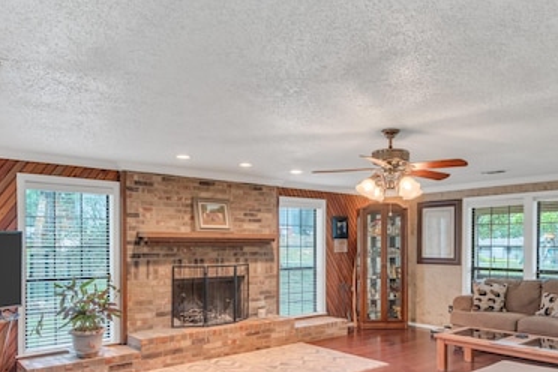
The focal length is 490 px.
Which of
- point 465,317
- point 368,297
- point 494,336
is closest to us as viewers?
point 494,336

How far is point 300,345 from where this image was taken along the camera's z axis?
6.63m

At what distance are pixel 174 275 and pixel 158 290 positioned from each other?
0.90 feet

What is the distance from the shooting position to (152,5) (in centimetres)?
188

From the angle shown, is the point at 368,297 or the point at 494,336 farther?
the point at 368,297

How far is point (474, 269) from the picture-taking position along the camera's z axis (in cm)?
747

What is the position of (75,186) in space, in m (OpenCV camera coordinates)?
(-2.28, 0.01, 5.66)

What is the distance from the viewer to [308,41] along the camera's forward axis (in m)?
2.19

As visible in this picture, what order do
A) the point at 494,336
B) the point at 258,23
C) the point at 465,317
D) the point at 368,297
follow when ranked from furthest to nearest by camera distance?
the point at 368,297, the point at 465,317, the point at 494,336, the point at 258,23

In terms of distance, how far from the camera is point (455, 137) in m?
4.15

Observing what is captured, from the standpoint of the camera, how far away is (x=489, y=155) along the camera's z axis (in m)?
5.02

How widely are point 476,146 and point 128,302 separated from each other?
169 inches

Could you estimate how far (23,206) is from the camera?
17.3 ft

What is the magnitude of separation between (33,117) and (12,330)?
264 cm

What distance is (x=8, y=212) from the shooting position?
518 cm

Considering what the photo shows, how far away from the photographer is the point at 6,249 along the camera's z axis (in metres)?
4.70

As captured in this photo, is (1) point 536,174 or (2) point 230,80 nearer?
(2) point 230,80

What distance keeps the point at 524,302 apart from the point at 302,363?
3.09 metres

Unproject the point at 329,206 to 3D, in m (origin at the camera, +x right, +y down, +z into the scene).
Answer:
(0.87, 0.34, 8.23)

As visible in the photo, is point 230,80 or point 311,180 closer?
point 230,80

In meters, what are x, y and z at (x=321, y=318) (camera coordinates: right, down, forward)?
(0.69, 2.09, 7.65)

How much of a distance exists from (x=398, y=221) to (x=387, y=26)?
635cm

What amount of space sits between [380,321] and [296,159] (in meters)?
3.79
